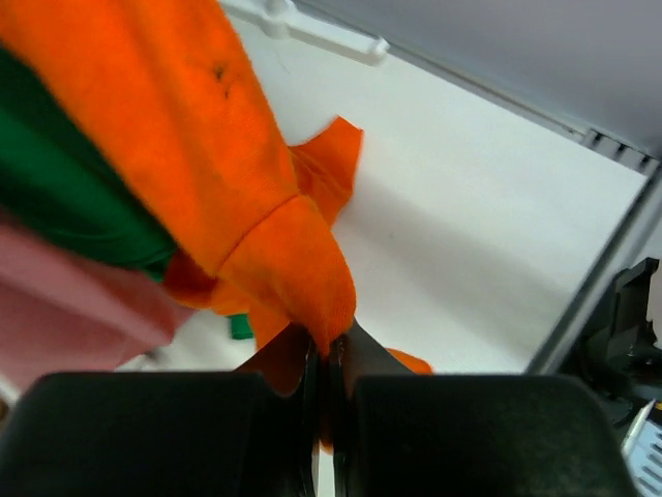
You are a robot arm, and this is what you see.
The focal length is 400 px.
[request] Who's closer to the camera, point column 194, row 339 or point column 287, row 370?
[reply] point column 287, row 370
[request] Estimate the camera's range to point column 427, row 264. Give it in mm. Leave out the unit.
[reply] 436
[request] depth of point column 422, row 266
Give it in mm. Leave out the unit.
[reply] 436
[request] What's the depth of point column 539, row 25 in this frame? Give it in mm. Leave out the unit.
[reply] 485
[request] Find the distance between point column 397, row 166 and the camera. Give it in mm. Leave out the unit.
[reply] 494
